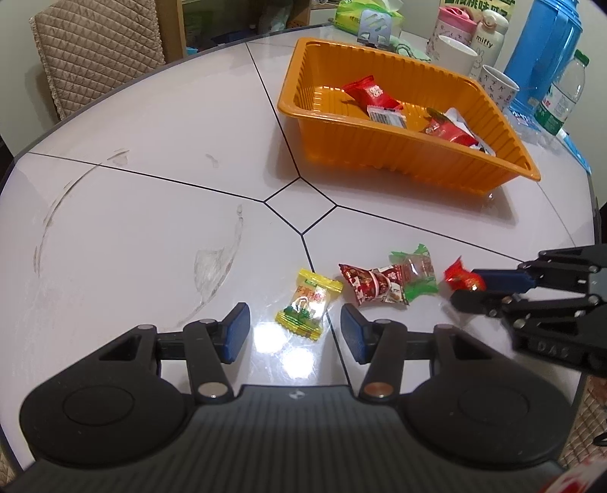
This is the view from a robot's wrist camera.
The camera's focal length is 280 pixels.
For point (195, 287) versus point (302, 52), the deeper object is point (302, 52).
Seen from the camera, point (433, 276) lies at a depth of 198 millimetres.
From the lens, point (78, 271) is about 188 millimetres away.
Between point (343, 199) and point (410, 282), the nearer to the camera turns out to be point (410, 282).
